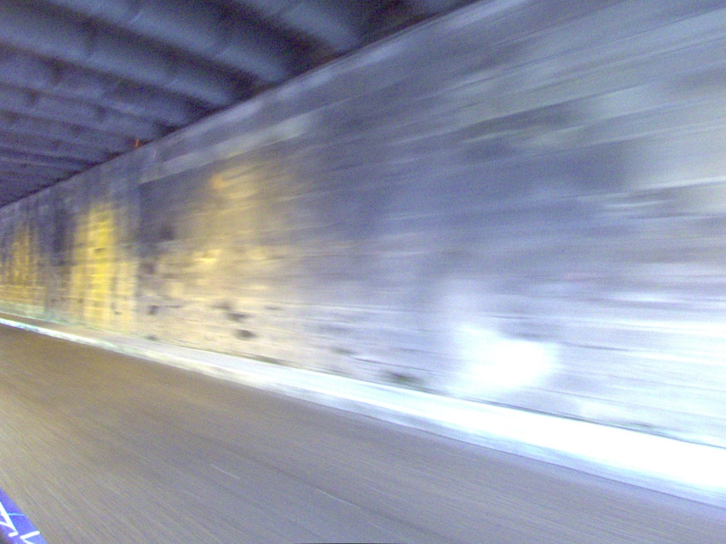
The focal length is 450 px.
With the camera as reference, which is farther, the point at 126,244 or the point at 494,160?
the point at 126,244

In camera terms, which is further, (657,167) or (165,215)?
(165,215)

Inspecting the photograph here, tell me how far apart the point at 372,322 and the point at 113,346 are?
21.1ft

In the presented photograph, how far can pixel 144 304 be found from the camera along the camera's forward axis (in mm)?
9669

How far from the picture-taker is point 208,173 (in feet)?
26.8

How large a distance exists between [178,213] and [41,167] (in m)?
7.92

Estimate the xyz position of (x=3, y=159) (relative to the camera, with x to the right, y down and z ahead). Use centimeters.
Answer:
(-931, -283, 1147)

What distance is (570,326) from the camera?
407cm

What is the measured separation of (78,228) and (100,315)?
2.97 m

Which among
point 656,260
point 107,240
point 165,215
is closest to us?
point 656,260

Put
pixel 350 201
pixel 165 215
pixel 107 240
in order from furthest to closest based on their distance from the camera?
pixel 107 240 → pixel 165 215 → pixel 350 201

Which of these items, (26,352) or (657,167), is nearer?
(657,167)

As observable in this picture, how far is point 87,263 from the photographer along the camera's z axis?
12022 millimetres

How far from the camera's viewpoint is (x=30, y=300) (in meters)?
15.5

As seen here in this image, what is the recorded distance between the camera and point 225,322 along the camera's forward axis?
25.0 ft

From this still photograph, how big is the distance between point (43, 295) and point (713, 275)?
17131mm

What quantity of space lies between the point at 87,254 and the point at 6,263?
9.27m

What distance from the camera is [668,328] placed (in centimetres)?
361

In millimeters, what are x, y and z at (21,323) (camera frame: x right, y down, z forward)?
(-10719, 1572, 13928)

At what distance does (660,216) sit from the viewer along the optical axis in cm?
366

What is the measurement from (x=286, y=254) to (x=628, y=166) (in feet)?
14.4

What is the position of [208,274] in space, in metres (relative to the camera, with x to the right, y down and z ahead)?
(-2.77, 0.04, 8.02)

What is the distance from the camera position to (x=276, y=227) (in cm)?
681
